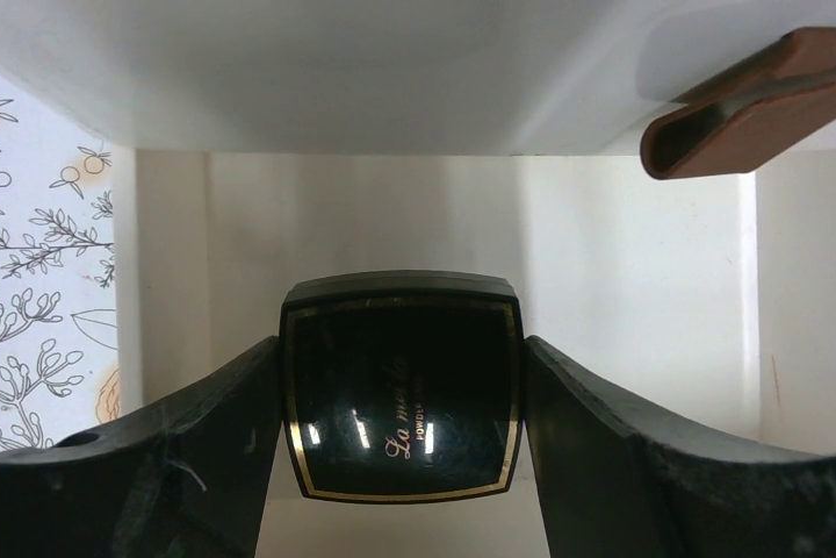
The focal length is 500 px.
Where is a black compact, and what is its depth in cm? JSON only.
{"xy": [402, 340], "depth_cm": 12.4}
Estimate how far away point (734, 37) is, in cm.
7.1
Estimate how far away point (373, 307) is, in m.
0.12
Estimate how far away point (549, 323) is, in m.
0.21
